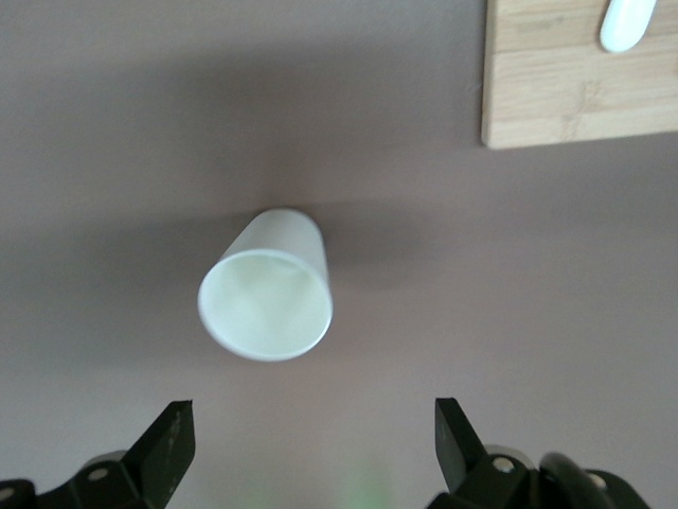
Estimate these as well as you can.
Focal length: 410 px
Q1. am i left of the cup
True or false?
A1. False.

Q2. Along the tool's pointing axis, how far past the tip is the cup (m)? Round it. Digits only.
A2. 0.13

